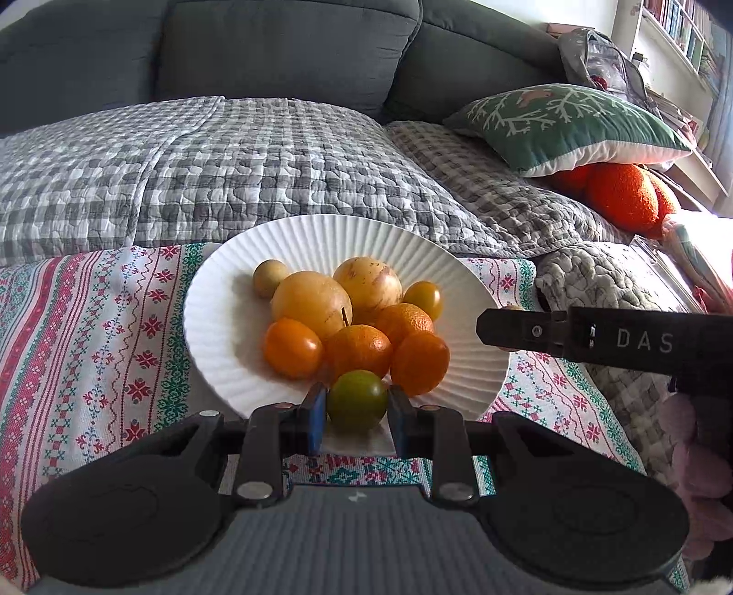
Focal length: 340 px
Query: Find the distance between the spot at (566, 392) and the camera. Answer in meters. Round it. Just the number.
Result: 0.23
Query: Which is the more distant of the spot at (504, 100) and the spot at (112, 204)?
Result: spot at (504, 100)
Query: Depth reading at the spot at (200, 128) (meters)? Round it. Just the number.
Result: 0.40
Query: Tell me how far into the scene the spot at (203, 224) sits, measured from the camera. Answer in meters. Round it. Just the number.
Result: 0.28
